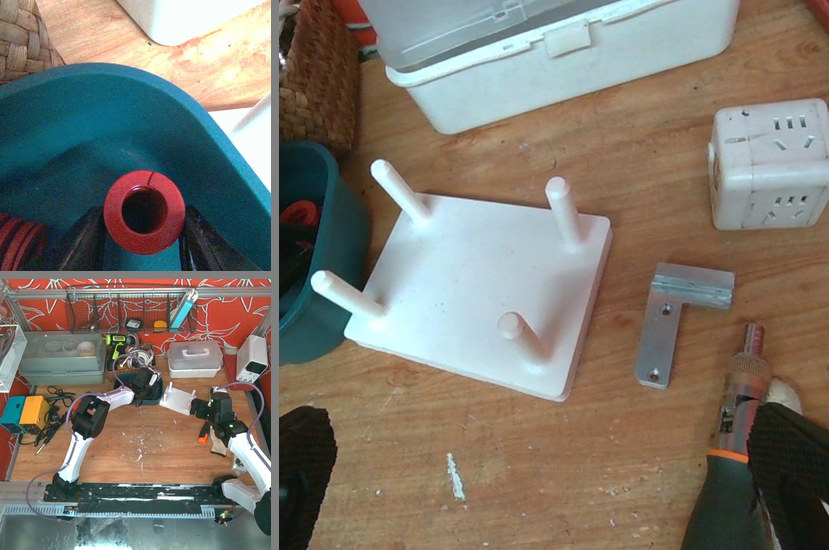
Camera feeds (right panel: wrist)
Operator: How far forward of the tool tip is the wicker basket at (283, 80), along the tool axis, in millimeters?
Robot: ~276 mm
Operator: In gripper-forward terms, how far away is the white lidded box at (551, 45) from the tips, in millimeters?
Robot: ~275 mm
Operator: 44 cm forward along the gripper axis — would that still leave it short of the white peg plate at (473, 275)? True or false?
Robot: false
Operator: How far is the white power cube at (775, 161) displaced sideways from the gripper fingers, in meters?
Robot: 0.12 m right
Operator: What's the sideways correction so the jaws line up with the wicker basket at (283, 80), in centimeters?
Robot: 19 cm left
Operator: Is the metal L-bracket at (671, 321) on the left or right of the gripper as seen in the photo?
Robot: right
